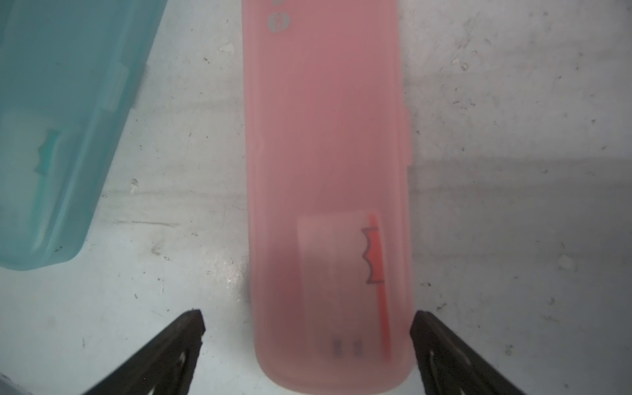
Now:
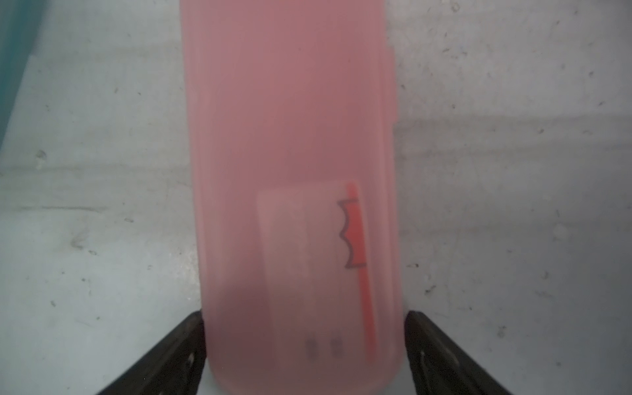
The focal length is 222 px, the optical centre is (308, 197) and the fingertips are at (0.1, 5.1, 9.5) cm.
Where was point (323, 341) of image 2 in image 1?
[347, 342]
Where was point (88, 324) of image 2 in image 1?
[160, 314]
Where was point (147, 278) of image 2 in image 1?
[206, 281]
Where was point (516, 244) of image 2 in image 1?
[523, 271]
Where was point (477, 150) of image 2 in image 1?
[484, 187]
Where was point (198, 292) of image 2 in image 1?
[246, 295]
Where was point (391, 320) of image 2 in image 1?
[405, 330]
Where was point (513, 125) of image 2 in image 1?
[519, 165]
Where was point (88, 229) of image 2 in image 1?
[164, 240]
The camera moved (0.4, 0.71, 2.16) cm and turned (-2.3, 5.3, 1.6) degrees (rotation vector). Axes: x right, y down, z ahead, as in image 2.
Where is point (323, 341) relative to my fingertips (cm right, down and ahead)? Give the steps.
In image 1: (347, 342)
Lens distortion: small, but non-square pixels can throw off triangulation
Depth ≈ 8.3 cm
Right of the camera ≈ 0.6 cm
Down from the camera ≈ 5.0 cm
From the fingertips = (right, down, depth) - fingertips = (0.6, 5.0, 8.3) - (0.1, 5.1, 9.5) = (0.5, -0.1, -1.2) cm
If I closed now, would that point be between the fingertips? yes
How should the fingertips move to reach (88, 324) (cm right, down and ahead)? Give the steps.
In image 1: (160, 314)
Lens distortion: small
With the camera's turn undone = (160, 314) rotated by (2.3, -5.3, -1.6) degrees = (135, 315)
Disparity in x = 135 - 88 = 47 px
Pixels from centre = 135 - 308 = -173 px
Depth = (focal length · move right - pixels from centre · move ahead) / disparity = (222 · 0.4 - (-173) · 2.16) / 47 = (88.8 - (-373.68)) / 47 = 462.48 / 47 = 9.8 cm
Right of the camera ≈ -9.8 cm
Down from the camera ≈ 5.3 cm
From the fingertips = (right, down, depth) - fingertips = (-9.8, 5.3, 9.8) - (0.1, 5.1, 9.5) = (-9.9, 0.2, 0.3) cm
If I closed now, would that point be between the fingertips? no
